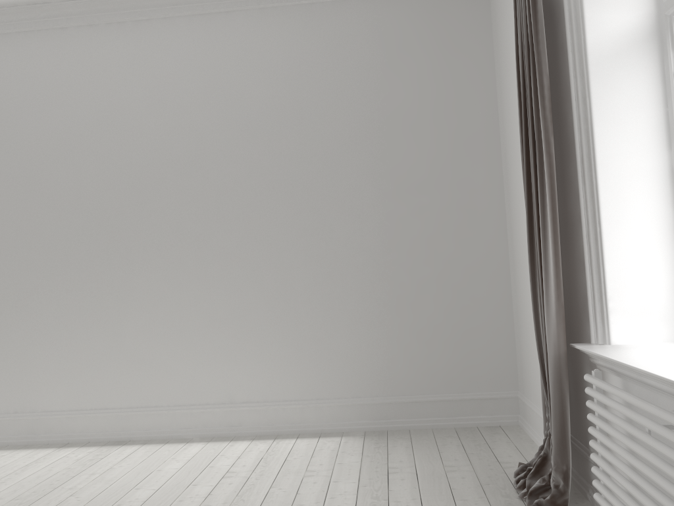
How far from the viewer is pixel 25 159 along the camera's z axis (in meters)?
4.10

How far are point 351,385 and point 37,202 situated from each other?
99.0 inches

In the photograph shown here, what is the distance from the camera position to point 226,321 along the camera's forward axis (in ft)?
12.9

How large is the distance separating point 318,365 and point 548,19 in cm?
243

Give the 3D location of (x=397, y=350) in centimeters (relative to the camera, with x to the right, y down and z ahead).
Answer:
(40, 64, 384)

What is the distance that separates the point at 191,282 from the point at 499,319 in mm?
2065

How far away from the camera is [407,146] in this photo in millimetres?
3888

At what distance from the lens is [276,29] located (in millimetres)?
3994

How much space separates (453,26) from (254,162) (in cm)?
161

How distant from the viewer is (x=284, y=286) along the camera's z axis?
392 cm

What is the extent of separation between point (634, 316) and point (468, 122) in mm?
1979

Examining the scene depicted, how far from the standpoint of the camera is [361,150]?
3.91m

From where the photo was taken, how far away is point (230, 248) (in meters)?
3.95

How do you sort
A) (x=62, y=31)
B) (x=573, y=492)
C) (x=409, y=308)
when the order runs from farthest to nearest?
(x=62, y=31) → (x=409, y=308) → (x=573, y=492)

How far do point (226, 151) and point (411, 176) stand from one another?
127cm

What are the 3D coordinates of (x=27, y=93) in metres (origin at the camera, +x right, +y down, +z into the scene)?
(-2.18, -1.13, 4.12)

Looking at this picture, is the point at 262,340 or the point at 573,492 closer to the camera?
the point at 573,492

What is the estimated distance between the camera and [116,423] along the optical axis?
396cm

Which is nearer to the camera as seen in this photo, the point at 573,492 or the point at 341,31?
the point at 573,492

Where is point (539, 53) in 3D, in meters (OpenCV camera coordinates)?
(0.85, -0.84, 2.44)

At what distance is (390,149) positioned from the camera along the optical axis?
3897mm

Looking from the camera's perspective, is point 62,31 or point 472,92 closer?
point 472,92

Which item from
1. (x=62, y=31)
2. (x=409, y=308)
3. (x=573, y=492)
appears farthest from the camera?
(x=62, y=31)
